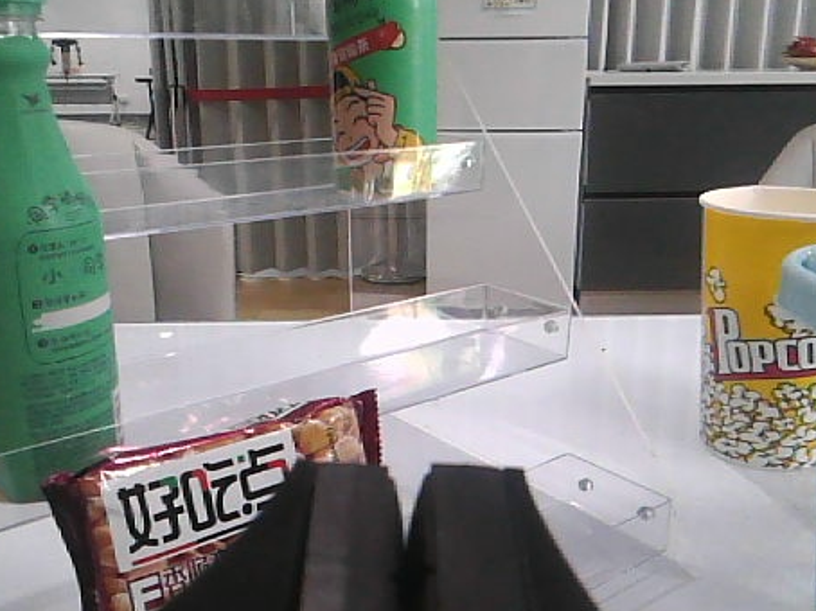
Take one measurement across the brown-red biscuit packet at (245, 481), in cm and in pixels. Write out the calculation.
Physical size ≈ 13.6 cm
Edge pixels: (74, 562), (378, 420)
Size in pixels = √((378 − 74)² + (562 − 420)²) = 336 px
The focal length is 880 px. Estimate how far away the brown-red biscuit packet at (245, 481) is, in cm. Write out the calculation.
Depth = focal length × physical size / size in pixels = 880 × 13.6 / 336 = 35.6 cm
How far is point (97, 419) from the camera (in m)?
0.359
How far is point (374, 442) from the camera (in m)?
0.390
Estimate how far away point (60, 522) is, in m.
0.319
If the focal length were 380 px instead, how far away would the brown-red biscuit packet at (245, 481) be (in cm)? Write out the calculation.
Depth = focal length × physical size / size in pixels = 380 × 13.6 / 336 = 15.4 cm
